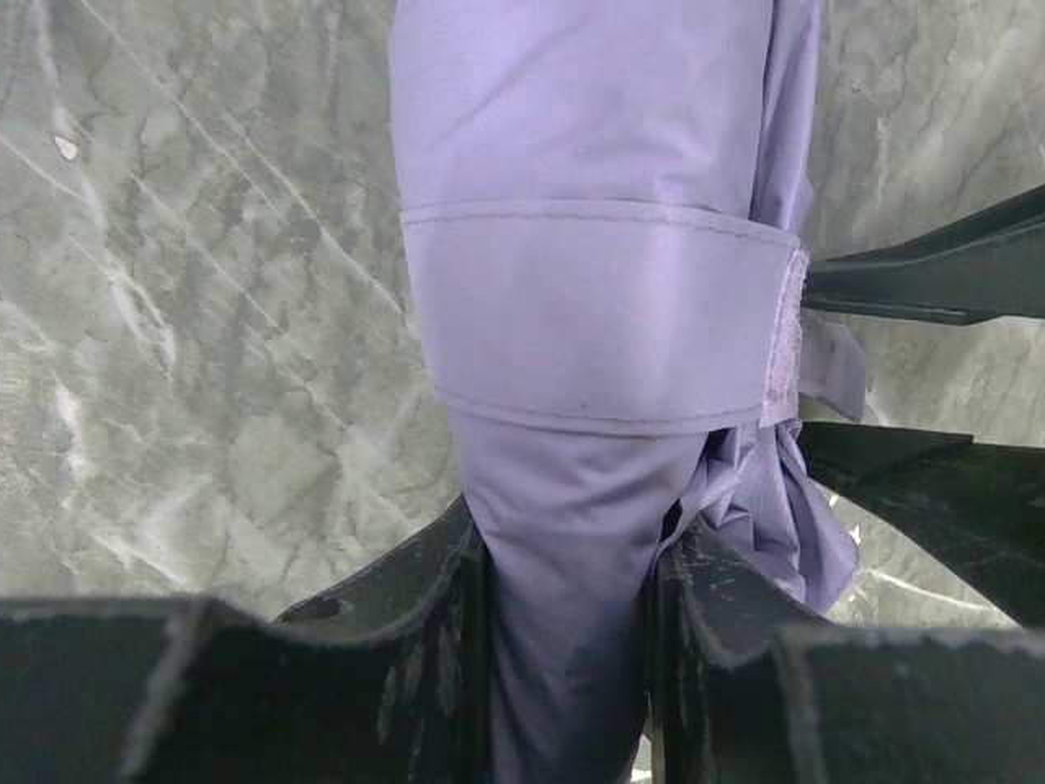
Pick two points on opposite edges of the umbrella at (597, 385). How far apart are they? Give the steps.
True size ≈ 6.0 cm
Edges: (438, 396), (797, 372)
Size in pixels = √((797 - 438)² + (396 - 372)²) = 360 px
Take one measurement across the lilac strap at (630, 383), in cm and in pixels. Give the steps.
True size ≈ 6.0 cm
Edges: (438, 396), (798, 373)
Size in pixels = √((798 - 438)² + (396 - 373)²) = 361 px
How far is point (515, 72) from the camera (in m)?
0.09
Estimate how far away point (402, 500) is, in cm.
15.3
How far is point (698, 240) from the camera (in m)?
0.09
